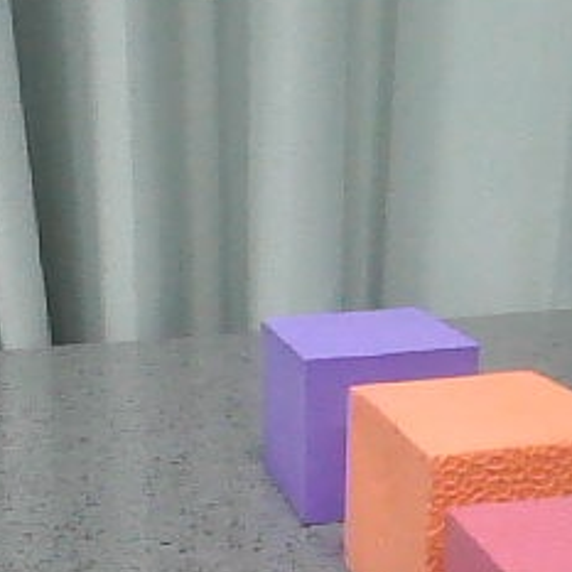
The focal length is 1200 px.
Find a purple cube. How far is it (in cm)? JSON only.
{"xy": [317, 352], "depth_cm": 40.8}
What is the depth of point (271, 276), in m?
0.679
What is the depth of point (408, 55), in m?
0.670
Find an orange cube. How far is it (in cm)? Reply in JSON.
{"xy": [438, 448], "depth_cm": 31.3}
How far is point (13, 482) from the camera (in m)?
0.470
